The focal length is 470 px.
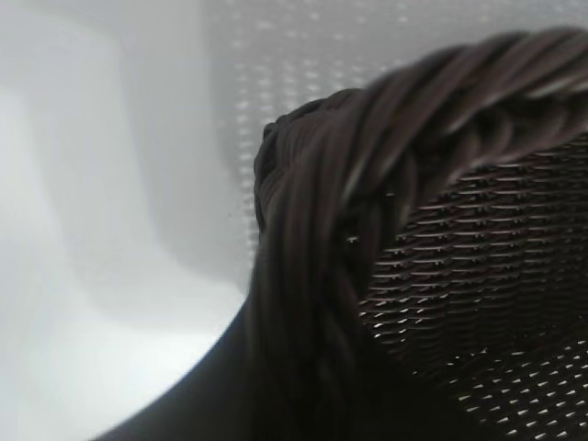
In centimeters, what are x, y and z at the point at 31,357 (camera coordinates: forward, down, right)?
(21.2, 6.6, -11.8)

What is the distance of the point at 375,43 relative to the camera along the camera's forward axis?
218 mm

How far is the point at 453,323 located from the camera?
214 mm

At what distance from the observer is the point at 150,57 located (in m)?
0.189

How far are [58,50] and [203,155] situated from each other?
0.067 m

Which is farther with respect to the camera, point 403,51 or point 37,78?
point 403,51

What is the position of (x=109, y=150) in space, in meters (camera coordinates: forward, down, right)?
(0.195, -0.024, -0.078)

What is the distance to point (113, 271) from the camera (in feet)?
0.693

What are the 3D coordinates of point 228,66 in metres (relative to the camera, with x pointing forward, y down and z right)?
(0.200, -0.060, -0.030)

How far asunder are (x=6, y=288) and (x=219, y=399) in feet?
0.556

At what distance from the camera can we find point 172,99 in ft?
0.646

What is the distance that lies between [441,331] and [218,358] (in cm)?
15.3

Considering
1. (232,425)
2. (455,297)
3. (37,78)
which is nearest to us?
(232,425)

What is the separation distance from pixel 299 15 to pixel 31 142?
0.120 m

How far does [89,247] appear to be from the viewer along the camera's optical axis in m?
0.204

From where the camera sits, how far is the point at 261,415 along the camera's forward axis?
0.217ft

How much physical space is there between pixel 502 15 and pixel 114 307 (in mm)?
231

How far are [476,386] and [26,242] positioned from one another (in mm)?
205

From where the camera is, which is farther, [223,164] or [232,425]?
[223,164]

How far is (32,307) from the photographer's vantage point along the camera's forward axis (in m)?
0.205

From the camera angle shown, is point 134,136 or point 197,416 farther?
point 134,136

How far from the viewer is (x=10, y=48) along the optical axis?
0.173 m

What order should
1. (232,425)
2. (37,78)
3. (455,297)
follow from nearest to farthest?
(232,425) → (37,78) → (455,297)
